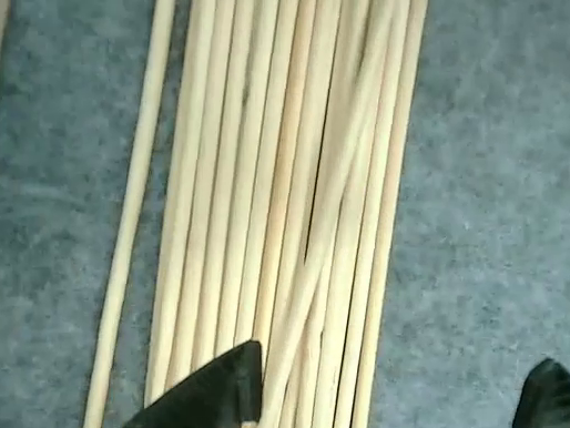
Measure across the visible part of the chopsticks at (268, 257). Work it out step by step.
Actual size ≈ 8.1 cm
Opposite edges: (160, 242), (385, 274)
Size in the image = √((385 - 160)² + (274 - 242)²) = 227 px
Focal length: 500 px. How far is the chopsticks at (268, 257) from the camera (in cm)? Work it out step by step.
Depth = focal length · actual size / size in the image = 500 · 8.1 / 227 = 17.8 cm
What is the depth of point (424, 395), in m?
0.19
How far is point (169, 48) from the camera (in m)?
0.17
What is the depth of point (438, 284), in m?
0.18
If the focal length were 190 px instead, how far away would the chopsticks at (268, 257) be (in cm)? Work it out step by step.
Depth = focal length · actual size / size in the image = 190 · 8.1 / 227 = 6.8 cm
